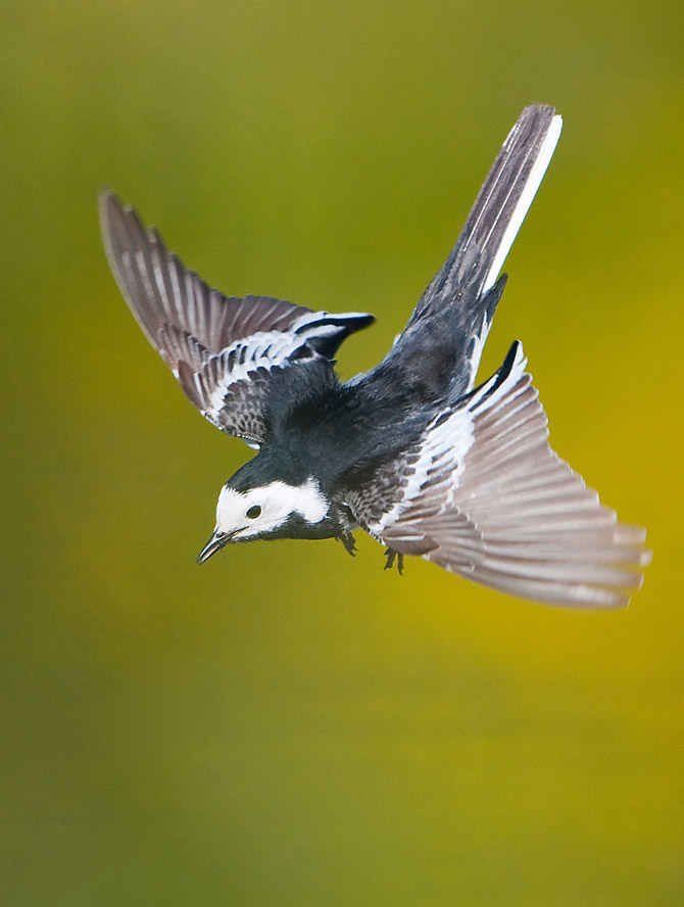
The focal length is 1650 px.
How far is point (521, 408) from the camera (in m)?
0.40
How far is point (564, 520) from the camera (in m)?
0.38
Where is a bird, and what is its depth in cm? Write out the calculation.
Pixel: (393, 411)
Opposite edges: (103, 239), (646, 558)
Size in pixels = √((646 − 103)² + (558 − 239)²) = 630 px
True size ≈ 16.5 cm
Distance from the camera = focal length × true size / size in pixels = 1650 × 16.5 / 630 = 43.2 cm
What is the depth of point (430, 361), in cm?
46.1
